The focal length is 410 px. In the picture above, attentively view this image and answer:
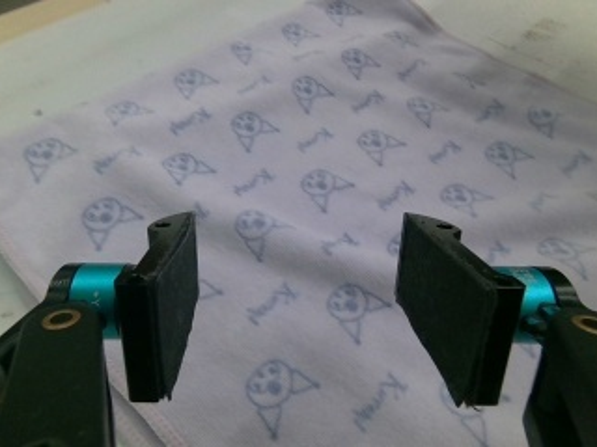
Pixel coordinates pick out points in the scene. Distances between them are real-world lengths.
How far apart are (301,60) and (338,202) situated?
14.1 centimetres

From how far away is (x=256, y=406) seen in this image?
16.8 cm

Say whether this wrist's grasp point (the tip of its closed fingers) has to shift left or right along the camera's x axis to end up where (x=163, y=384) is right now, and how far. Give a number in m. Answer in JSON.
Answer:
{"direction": "left", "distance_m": 0.024}

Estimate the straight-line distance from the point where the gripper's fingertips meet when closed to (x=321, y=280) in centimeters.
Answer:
9.7

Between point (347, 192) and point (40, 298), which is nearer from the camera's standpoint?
point (40, 298)

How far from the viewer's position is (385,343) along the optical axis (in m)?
0.192

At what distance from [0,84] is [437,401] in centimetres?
33.0

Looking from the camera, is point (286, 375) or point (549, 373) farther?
point (286, 375)

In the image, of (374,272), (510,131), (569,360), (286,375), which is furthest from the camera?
(510,131)

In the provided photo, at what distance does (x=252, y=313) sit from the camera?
0.192 m

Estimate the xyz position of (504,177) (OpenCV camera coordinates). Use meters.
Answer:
(0.129, -0.029, 0.267)

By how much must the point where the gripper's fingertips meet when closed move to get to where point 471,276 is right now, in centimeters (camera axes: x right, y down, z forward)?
(3.4, 0.2, -3.5)

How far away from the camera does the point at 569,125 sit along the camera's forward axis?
305mm

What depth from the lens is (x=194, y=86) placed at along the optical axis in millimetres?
284

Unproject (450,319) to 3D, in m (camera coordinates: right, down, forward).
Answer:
(0.030, 0.019, 0.085)

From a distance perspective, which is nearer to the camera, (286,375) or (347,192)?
(286,375)

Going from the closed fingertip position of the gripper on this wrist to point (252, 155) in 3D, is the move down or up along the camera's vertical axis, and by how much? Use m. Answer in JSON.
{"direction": "up", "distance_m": 0.050}

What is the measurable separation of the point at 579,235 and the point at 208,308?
0.699 feet

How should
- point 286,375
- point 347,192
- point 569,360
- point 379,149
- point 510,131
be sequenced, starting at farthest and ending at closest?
point 510,131 → point 379,149 → point 347,192 → point 286,375 → point 569,360

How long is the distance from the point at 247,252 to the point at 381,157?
4.39 inches

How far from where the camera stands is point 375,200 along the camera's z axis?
24.3 centimetres

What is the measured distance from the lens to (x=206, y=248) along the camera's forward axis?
209 millimetres

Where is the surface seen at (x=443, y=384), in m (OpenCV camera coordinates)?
(0.063, 0.071, 0.185)

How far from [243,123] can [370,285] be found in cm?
13.6

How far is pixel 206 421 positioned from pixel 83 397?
127 millimetres

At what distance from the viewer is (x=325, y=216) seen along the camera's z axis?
0.231 metres

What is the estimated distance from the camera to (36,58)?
0.284 meters
